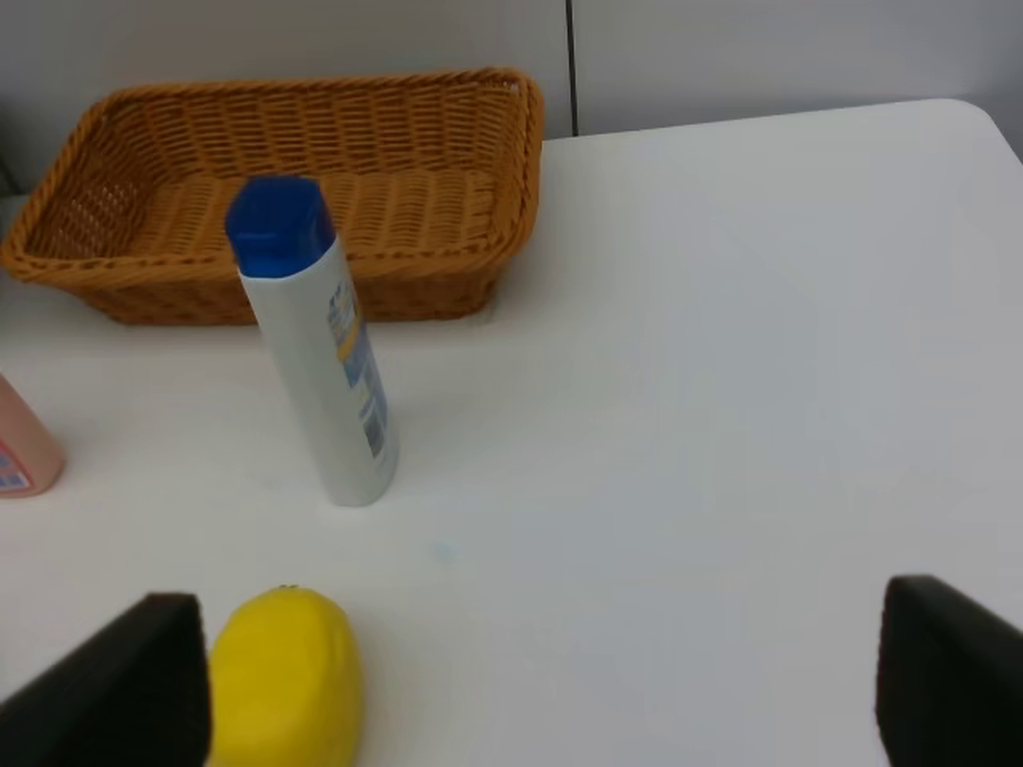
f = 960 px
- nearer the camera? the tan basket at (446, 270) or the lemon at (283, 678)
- Closer: the lemon
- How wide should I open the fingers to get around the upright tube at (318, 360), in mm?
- Roughly 41 millimetres.
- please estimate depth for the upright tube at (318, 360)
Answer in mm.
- I'd say 396 millimetres.
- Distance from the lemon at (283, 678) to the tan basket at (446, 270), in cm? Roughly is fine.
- Estimated: 22 centimetres.
